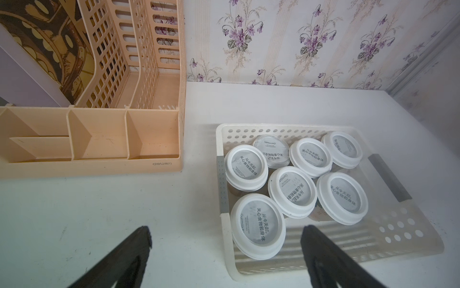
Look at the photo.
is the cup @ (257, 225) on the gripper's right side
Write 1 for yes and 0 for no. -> 1
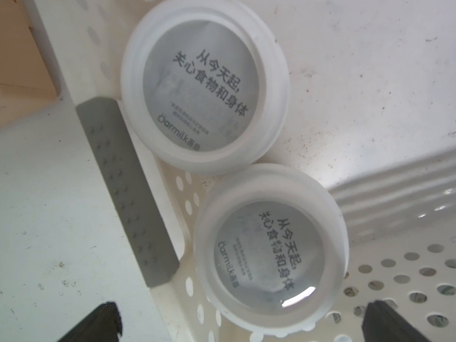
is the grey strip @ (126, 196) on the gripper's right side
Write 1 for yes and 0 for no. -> 0
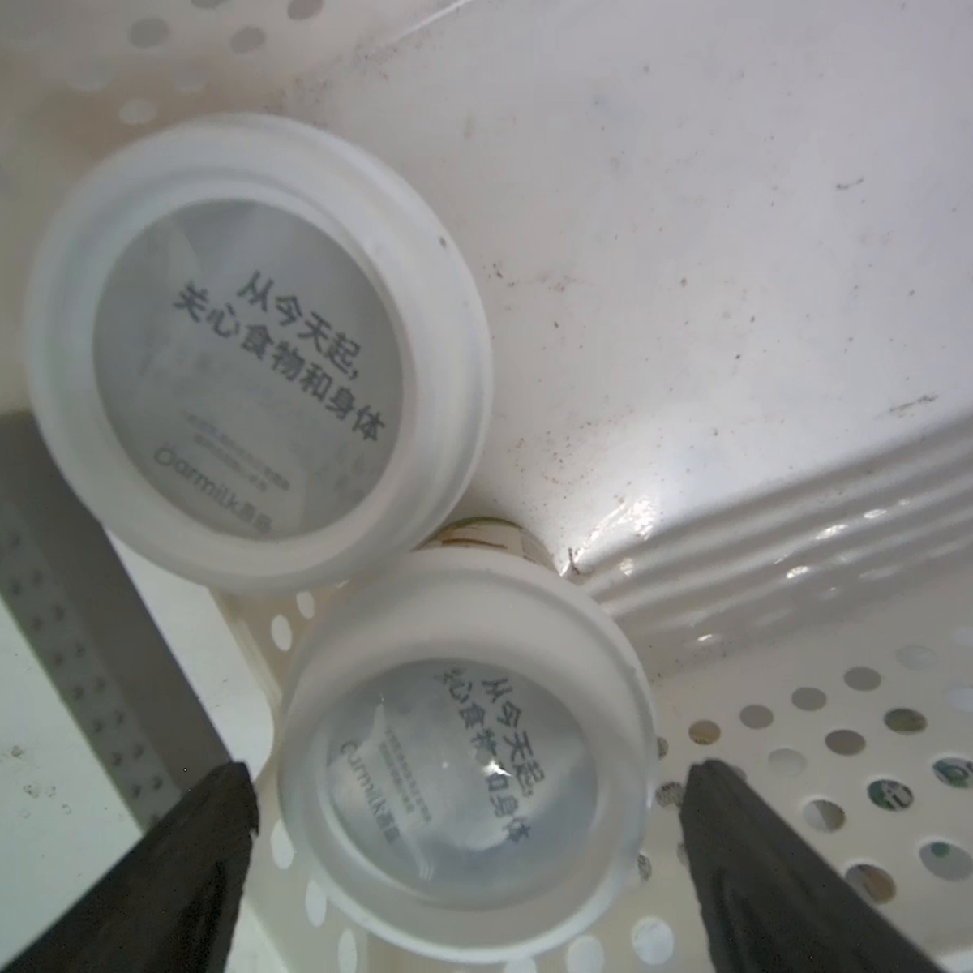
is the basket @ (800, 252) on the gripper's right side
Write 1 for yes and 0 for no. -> 1
